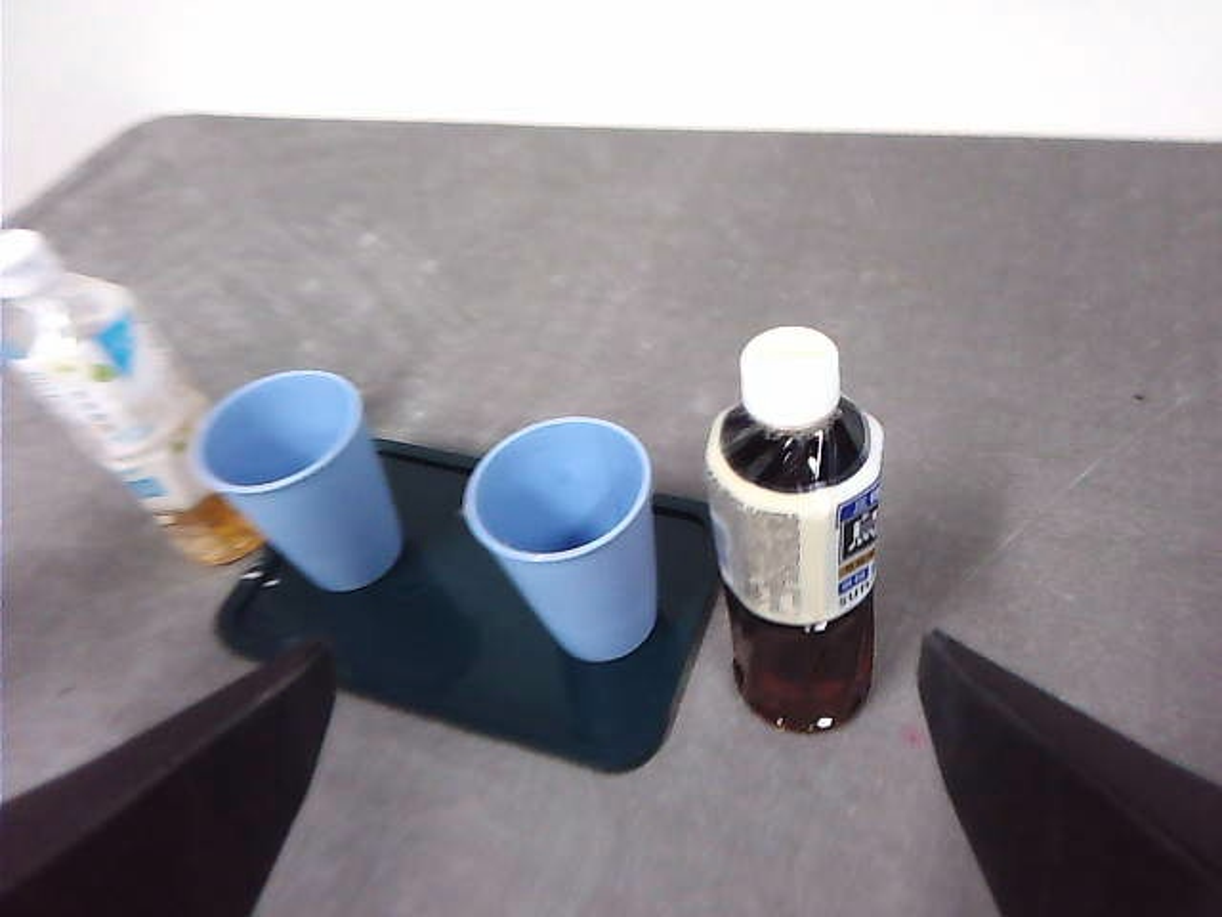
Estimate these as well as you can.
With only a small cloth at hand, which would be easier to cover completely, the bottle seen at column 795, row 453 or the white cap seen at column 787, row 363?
the white cap

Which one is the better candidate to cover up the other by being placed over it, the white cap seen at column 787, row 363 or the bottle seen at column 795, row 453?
the bottle

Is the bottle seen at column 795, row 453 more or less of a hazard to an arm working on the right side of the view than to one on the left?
more

